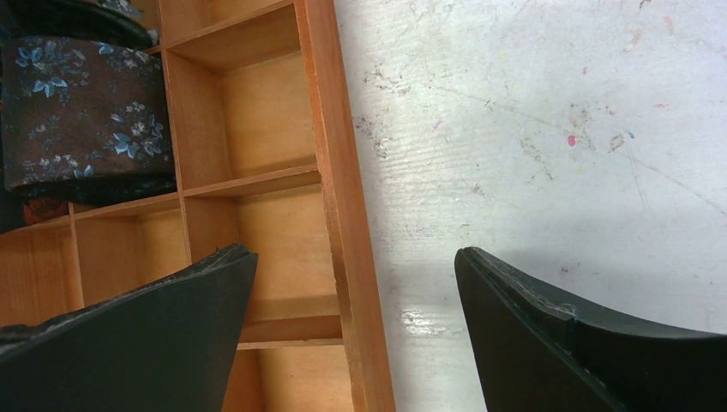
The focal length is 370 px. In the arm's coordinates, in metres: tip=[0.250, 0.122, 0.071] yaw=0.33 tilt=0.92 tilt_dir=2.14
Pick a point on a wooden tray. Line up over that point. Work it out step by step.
Wooden tray: at (289, 102)
Spot straight below the gripper: (391, 238)
Gap right in the image: about -0.064 m
Gap up in the image: about 0.083 m
Image right, in the arm's axes = (cos(yaw), sin(yaw)) = (cos(0.33), sin(0.33)) = (0.946, 0.324)
Image up, in the arm's axes = (-sin(yaw), cos(yaw)) = (-0.324, 0.946)
Move = gap right * image right + gap up * image up = -0.064 * (0.946, 0.324) + 0.083 * (-0.324, 0.946) = (-0.087, 0.058) m
New position = tip + move = (0.250, 0.122) + (-0.087, 0.058) = (0.163, 0.180) m
Length of the move = sqrt((-0.087)^2 + 0.058^2) = 0.105 m
Already lined up (within 0.02 m)? 0.105 >= 0.02, so no
